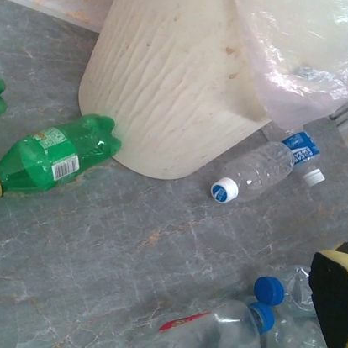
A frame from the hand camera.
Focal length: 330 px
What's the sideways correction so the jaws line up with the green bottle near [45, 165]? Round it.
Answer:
From here, 10 centimetres left.
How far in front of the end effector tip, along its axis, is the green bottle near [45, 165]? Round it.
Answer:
About 20 centimetres, forward only.
